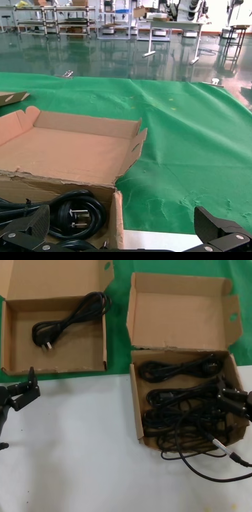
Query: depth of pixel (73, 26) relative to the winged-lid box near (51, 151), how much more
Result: roughly 177.8 inches
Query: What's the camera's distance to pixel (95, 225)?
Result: roughly 9.4 inches
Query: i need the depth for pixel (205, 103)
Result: roughly 22.7 inches
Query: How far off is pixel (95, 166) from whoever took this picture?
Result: roughly 12.5 inches
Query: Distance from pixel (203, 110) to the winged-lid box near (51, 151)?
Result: roughly 15.5 inches
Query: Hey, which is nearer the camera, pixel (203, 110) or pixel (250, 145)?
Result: pixel (250, 145)
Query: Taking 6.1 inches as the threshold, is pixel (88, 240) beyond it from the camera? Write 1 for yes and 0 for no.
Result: 1
